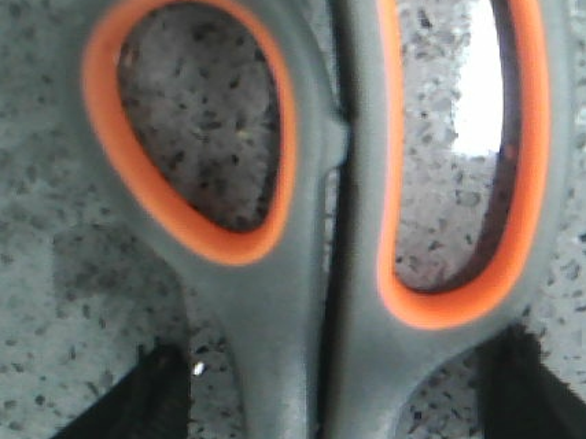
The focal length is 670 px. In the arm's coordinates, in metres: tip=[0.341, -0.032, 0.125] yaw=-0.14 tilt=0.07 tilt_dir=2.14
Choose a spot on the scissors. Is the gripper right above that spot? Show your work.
Scissors: pixel (350, 340)
Spot straight below the gripper: (339, 396)
Gap right in the image ≈ 0.001 m
Gap up in the image ≈ 0.011 m
Image right, in the arm's axes = (cos(yaw), sin(yaw)) = (cos(-0.14), sin(-0.14)) = (0.990, -0.140)
Image up, in the arm's axes = (-sin(yaw), cos(yaw)) = (0.140, 0.990)
Move = gap right * image right + gap up * image up = 0.001 * (0.990, -0.140) + 0.011 * (0.140, 0.990) = (0.003, 0.011) m
New position = tip + move = (0.341, -0.032) + (0.003, 0.011) = (0.344, -0.021) m
Length of the move = sqrt(0.003^2 + 0.011^2) = 0.011 m
Lined up (within 0.02 m)? 0.011 < 0.02, so yes
